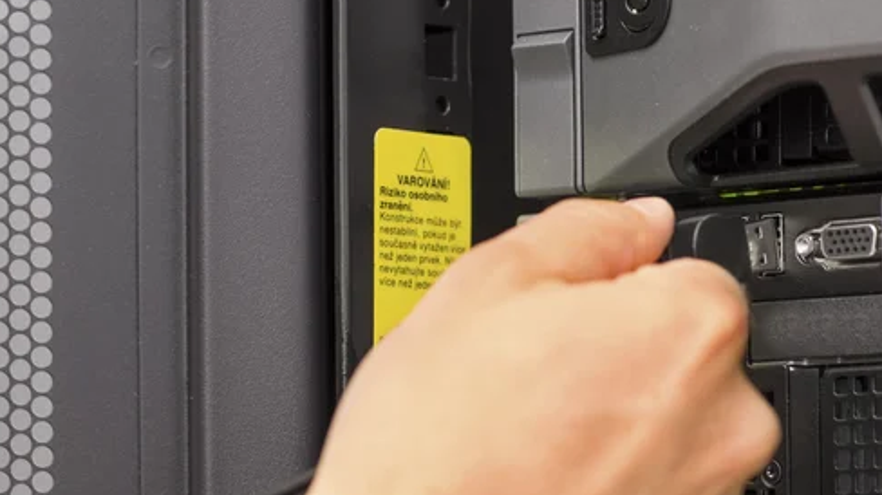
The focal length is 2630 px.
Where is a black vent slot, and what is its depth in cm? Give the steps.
Position in the image: (778, 138)
Edges: (694, 161), (834, 120)
Size in the image = sqrt((834 - 694)^2 + (161 - 120)^2) = 146 px
Physical size ≈ 5.2 cm
Depth = focal length * physical size / size in the image = 2630 * 5.2 / 146 = 93.7 cm
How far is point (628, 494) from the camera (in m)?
0.776
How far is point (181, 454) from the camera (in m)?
0.937
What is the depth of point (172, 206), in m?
0.945
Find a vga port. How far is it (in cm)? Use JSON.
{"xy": [843, 242], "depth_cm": 93.2}
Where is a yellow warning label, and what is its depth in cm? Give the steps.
Position in the image: (416, 217)
Edges: (378, 340), (432, 134)
Size in the image = sqrt((432 - 378)^2 + (340 - 134)^2) = 213 px
Physical size ≈ 8.0 cm
Depth = focal length * physical size / size in the image = 2630 * 8.0 / 213 = 98.8 cm
